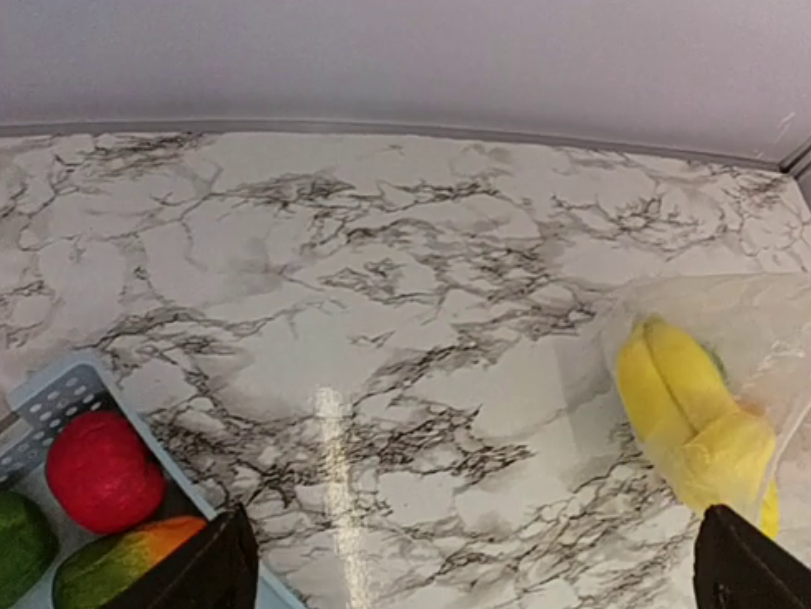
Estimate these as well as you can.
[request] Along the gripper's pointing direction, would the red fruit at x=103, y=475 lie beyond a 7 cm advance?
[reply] Yes.
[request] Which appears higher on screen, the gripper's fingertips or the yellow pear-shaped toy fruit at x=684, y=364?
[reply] The yellow pear-shaped toy fruit at x=684, y=364.
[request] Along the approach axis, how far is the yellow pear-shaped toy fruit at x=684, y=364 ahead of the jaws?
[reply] 23 cm.
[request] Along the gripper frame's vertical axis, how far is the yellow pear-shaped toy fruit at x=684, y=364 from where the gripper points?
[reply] Down by 13 cm.
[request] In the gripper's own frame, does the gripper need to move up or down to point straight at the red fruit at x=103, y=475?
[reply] Down.
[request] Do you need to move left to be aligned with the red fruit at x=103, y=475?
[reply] Yes.
